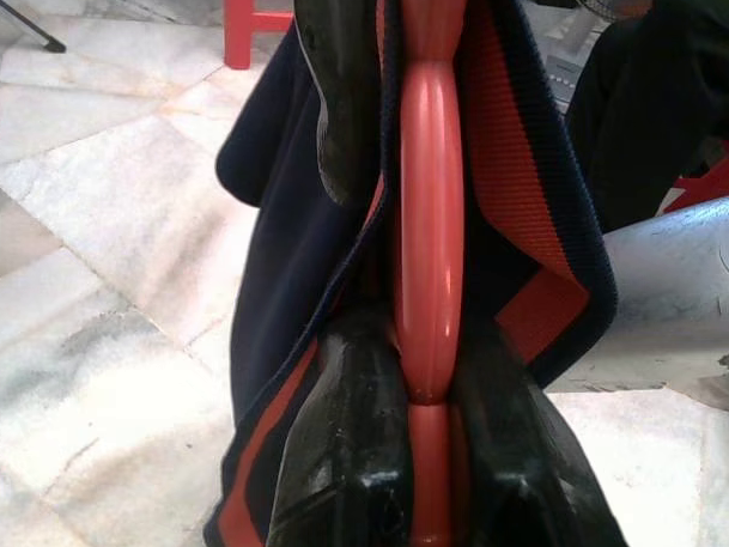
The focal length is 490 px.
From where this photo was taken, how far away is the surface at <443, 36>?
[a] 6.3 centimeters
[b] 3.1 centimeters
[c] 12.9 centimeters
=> a
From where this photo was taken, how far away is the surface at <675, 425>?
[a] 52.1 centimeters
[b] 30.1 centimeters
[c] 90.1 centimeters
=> c
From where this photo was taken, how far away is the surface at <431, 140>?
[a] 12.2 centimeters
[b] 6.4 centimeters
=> b
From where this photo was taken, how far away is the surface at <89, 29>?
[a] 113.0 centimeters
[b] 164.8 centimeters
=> a
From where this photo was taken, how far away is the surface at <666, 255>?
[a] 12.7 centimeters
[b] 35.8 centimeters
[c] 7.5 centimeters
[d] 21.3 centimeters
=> d
